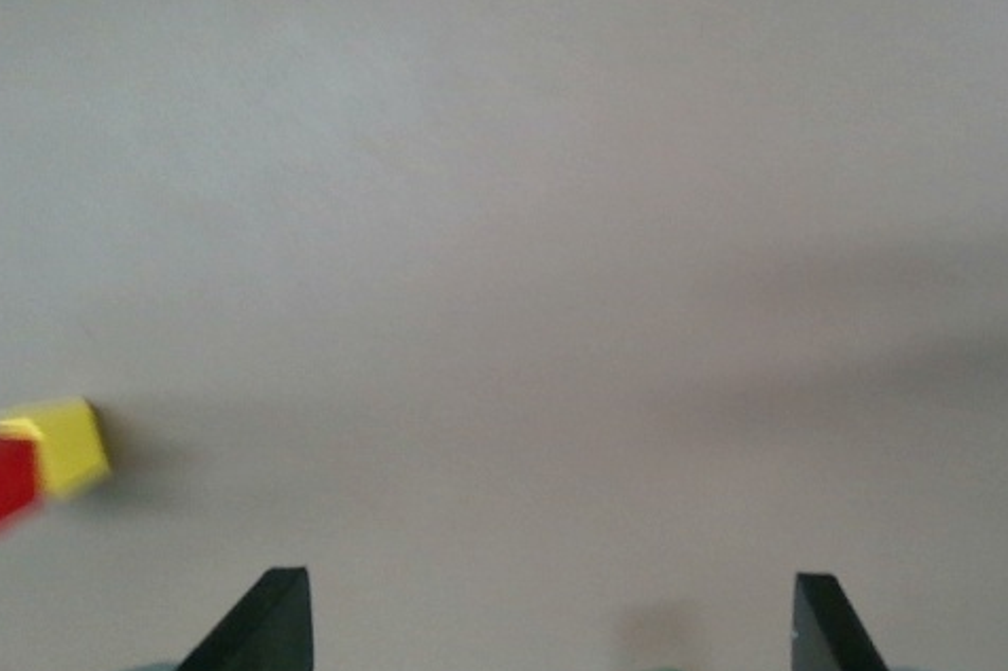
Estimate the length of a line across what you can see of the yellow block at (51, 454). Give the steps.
Actual size ≈ 6.3 cm
Opposite edges: (37, 405), (64, 497)
Size in pixels = sqrt((64 - 37)^2 + (497 - 405)^2) = 96 px
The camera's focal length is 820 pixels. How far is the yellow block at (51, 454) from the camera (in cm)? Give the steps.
Distance from the camera = focal length * actual size / size in pixels = 820 * 6.3 / 96 = 53.8 cm
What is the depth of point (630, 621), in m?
0.560
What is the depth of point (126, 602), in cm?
58.0
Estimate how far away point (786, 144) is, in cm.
49.9
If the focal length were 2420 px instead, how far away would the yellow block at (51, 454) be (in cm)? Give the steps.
Distance from the camera = focal length * actual size / size in pixels = 2420 * 6.3 / 96 = 158.8 cm
